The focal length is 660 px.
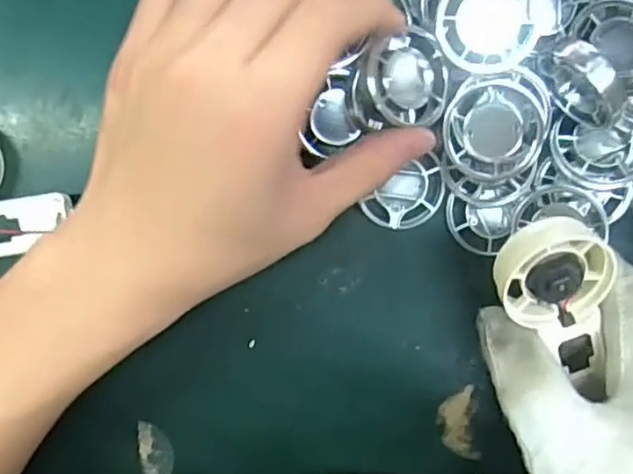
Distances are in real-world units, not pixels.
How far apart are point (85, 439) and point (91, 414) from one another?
13 millimetres

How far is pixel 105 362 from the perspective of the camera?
0.807 feet

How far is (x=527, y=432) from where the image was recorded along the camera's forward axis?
0.222 meters

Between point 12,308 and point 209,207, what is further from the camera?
point 12,308

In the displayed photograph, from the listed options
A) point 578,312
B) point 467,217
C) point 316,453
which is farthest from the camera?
point 316,453

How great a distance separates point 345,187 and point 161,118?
0.069 m

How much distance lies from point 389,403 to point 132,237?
0.152m

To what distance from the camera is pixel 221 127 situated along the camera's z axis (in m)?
0.210

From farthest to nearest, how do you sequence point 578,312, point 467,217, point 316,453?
1. point 316,453
2. point 467,217
3. point 578,312

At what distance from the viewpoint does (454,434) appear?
306mm

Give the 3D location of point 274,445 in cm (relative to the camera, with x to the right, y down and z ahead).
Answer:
(-2.0, 10.2, 31.9)

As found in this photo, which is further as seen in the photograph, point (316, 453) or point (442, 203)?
point (316, 453)

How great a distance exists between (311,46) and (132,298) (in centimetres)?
10.3

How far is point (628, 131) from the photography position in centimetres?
25.9

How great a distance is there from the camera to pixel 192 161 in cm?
21.5

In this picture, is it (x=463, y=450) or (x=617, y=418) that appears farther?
(x=463, y=450)

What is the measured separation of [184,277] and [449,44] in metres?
0.134

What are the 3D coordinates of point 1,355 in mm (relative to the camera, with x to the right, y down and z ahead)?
(-113, 43, 241)

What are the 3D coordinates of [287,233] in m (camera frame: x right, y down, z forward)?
(-0.010, -0.001, 0.240)

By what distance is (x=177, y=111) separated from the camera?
217mm

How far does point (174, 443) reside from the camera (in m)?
0.318

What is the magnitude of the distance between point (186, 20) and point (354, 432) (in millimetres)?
200

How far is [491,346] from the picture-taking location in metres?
0.234
